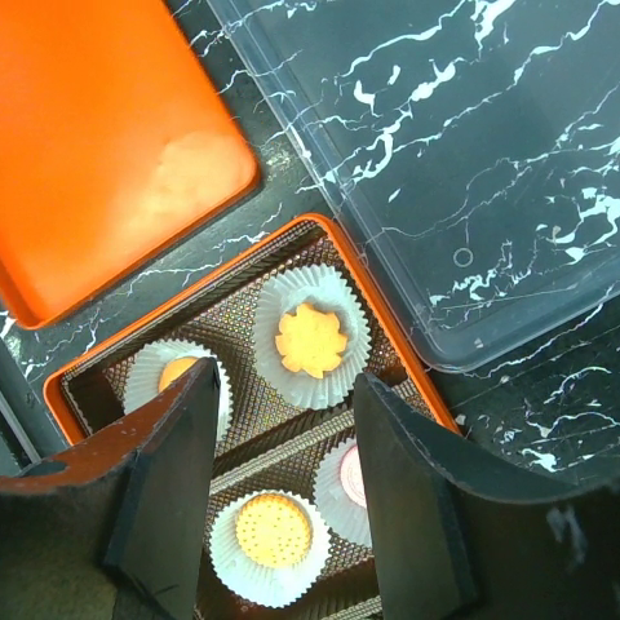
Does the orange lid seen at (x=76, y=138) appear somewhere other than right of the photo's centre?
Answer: yes
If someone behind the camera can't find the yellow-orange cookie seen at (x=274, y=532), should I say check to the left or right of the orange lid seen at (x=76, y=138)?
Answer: right
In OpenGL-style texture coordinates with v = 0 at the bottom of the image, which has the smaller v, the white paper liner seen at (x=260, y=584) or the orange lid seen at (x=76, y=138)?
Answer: the white paper liner
